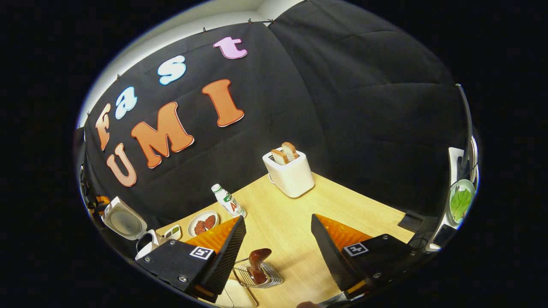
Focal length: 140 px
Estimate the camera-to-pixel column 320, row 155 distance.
~0.955 m
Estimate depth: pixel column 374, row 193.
~0.692 m
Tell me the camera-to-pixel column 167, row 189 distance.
~0.623 m
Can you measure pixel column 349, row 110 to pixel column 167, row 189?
~1.194 m
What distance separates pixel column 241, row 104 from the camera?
~0.704 m
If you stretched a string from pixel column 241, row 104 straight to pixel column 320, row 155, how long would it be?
~0.660 m
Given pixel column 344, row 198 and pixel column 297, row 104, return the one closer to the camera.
pixel column 344, row 198
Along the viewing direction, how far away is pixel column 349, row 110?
~0.637 m
